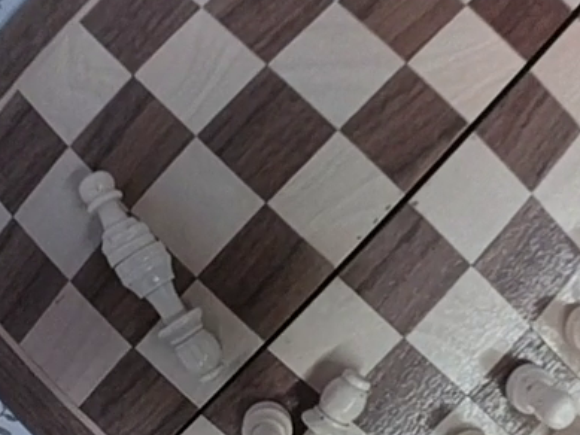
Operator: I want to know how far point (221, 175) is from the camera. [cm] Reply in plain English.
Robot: In camera coordinates, point (221, 175) has a depth of 15.1 cm.
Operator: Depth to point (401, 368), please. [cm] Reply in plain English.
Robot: Point (401, 368) lies at roughly 14.9 cm from the camera.
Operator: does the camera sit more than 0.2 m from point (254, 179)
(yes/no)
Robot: No.
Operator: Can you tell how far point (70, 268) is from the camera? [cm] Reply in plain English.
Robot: In camera coordinates, point (70, 268) has a depth of 15.1 cm.
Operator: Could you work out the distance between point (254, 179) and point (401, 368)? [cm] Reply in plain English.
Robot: The real-world distance between point (254, 179) and point (401, 368) is approximately 7.3 cm.
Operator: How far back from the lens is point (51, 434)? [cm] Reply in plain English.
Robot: The distance between the lens and point (51, 434) is 15.1 cm.
